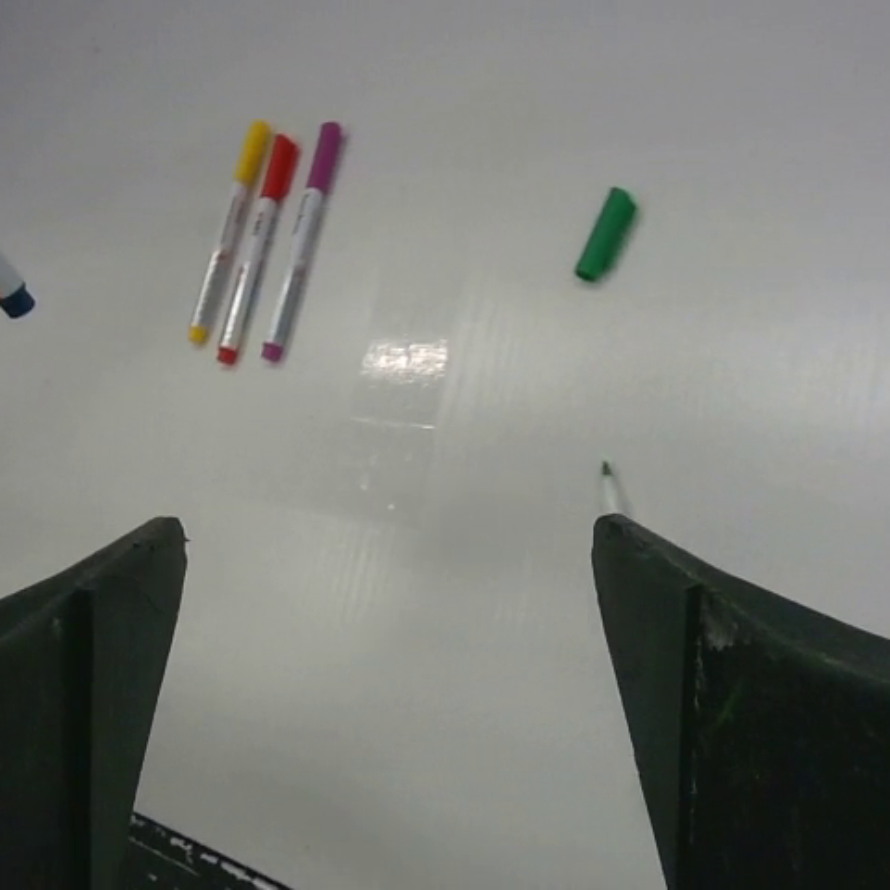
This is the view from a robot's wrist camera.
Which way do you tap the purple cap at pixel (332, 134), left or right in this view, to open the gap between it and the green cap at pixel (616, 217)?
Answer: left
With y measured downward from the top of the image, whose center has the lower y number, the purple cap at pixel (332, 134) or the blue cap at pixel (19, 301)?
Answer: the purple cap
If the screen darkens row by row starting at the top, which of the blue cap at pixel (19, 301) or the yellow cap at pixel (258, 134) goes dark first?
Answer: the yellow cap
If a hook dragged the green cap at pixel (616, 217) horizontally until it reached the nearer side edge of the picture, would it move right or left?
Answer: right
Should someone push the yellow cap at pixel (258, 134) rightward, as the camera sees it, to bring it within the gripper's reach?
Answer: yes
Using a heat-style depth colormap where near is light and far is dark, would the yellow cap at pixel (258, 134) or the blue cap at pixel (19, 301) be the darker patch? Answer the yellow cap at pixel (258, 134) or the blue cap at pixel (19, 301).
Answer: the yellow cap
